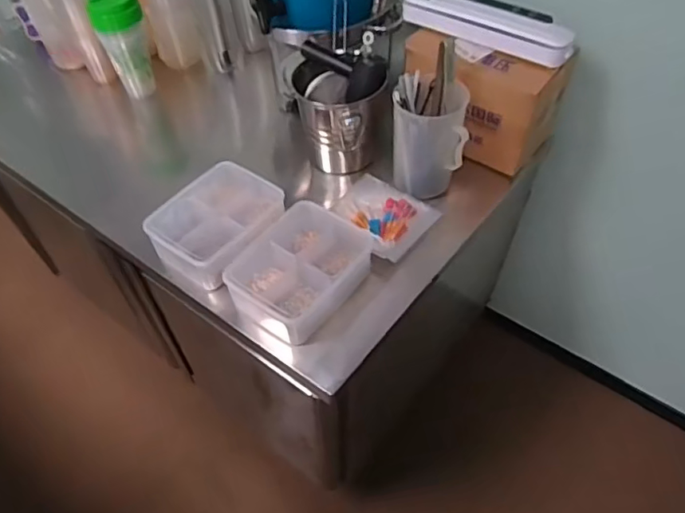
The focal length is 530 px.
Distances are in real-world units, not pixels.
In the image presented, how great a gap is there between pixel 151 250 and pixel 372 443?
762 millimetres

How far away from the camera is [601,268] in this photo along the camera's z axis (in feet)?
4.05

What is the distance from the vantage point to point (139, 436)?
1341 mm

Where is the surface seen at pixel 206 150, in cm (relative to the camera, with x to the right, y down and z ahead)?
(-39.7, -30.2, 156.4)

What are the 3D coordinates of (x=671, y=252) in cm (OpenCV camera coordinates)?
(61.6, -0.3, 105.5)

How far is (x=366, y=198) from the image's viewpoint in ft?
3.50

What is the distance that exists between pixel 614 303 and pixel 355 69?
2.505 feet

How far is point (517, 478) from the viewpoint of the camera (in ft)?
4.39

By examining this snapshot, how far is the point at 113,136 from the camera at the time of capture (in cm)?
151.6

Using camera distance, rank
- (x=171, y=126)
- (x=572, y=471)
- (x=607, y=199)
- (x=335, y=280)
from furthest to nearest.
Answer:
(x=171, y=126) → (x=572, y=471) → (x=607, y=199) → (x=335, y=280)

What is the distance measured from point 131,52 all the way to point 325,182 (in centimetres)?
55.1

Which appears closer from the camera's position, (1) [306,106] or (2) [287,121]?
(1) [306,106]

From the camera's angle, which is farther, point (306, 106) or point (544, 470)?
point (544, 470)

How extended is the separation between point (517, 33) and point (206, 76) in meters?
0.80

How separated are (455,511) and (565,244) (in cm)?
71.8

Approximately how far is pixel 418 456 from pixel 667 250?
0.74 metres

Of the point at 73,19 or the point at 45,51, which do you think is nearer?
the point at 73,19

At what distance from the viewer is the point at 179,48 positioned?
55.31 inches

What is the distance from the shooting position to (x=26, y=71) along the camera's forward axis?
5.009 feet

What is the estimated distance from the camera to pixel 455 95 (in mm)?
1027

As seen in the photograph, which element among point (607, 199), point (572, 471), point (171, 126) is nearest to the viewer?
point (607, 199)

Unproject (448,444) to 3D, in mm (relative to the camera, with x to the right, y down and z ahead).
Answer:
(276, 493, 1370)

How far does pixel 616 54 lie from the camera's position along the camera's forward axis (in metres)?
1.05
